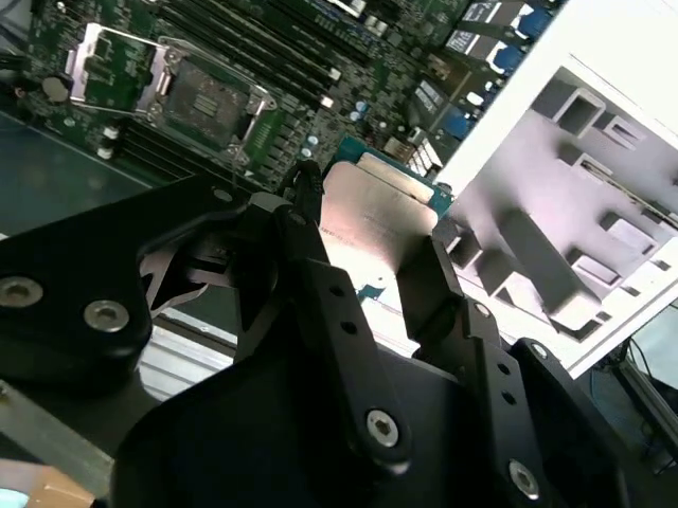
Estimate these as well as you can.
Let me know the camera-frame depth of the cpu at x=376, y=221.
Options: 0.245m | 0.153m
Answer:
0.153m
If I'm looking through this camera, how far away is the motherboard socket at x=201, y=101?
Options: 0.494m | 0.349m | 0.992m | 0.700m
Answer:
0.349m
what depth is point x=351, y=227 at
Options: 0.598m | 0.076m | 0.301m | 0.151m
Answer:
0.151m
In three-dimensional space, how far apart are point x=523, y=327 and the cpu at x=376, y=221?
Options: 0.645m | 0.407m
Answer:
0.407m
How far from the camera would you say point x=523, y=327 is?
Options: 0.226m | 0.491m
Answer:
0.491m
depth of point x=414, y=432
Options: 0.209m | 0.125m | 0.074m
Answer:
0.074m
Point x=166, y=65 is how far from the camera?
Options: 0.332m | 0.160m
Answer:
0.332m
